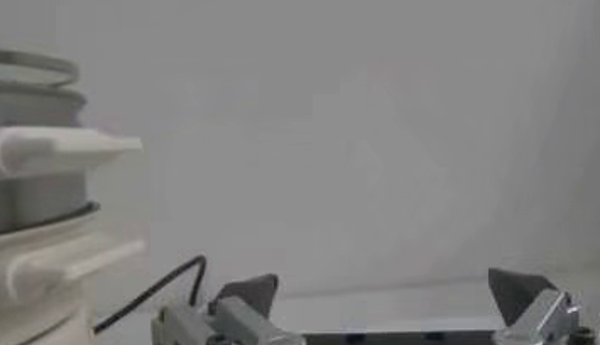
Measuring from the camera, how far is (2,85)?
0.287 meters

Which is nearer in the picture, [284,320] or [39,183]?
[39,183]

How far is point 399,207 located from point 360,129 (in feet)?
0.337

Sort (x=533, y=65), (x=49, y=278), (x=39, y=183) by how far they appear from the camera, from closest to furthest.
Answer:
(x=49, y=278) → (x=39, y=183) → (x=533, y=65)

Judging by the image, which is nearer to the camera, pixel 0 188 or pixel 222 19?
pixel 0 188

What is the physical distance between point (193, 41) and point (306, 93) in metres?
0.143

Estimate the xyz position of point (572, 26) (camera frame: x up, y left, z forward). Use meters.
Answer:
(0.176, -0.328, 0.631)

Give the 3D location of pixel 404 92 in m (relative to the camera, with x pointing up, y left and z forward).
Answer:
(0.095, -0.125, 0.647)

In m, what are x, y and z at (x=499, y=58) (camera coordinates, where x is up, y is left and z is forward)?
(0.136, -0.238, 0.638)

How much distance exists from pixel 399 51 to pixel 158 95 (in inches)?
11.22

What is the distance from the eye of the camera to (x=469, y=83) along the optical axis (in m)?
0.641

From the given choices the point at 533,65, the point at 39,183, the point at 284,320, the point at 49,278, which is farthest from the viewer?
the point at 533,65

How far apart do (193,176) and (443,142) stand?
29.5 centimetres

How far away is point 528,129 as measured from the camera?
0.640 m

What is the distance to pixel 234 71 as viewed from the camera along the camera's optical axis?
2.158ft

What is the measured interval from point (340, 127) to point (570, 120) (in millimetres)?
278

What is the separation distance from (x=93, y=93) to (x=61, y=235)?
1.281 feet

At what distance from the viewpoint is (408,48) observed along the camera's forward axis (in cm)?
64.4

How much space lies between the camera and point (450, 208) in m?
0.649

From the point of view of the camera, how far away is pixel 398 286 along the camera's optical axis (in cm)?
65.6

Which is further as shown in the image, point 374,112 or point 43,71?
point 374,112

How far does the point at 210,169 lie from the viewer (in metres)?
0.662

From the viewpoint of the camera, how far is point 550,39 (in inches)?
24.93
